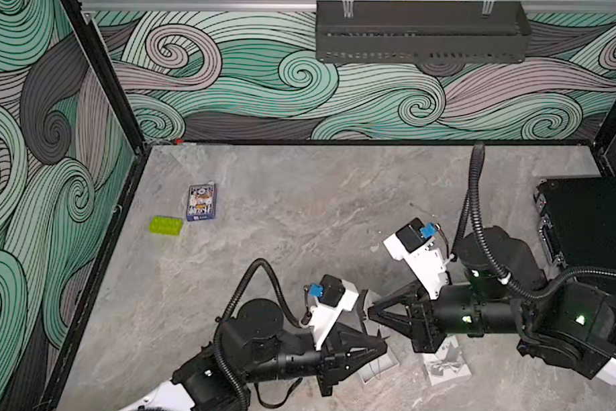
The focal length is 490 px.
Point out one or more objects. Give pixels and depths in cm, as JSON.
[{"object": "right black corner post", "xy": [615, 114], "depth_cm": 118.8}, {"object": "green toy building brick", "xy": [158, 225], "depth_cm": 105.4}, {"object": "blue playing card box", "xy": [201, 197], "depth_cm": 110.5}]
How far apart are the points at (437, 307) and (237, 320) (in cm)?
23.8
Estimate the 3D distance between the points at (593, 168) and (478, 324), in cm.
80.5
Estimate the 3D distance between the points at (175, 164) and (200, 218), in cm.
20.1
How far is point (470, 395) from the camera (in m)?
0.845
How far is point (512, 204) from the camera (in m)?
1.117
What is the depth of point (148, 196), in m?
1.130
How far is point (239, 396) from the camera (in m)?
0.587
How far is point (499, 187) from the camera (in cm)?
114.4
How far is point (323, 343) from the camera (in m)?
0.641
